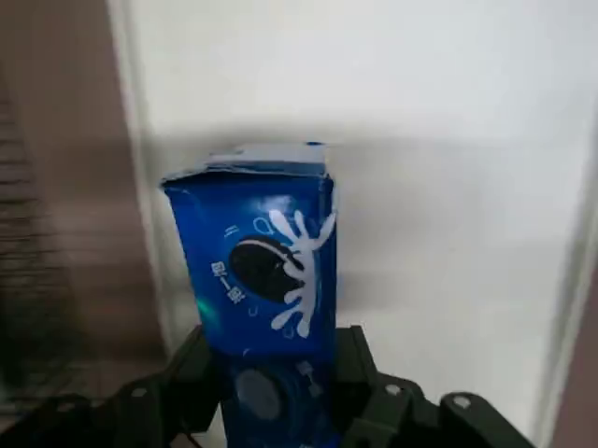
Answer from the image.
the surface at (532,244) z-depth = 8.4 inches
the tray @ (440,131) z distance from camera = 7.8 inches
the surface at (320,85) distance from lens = 7.8 inches
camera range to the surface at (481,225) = 8.4 inches
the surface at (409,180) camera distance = 8.2 inches
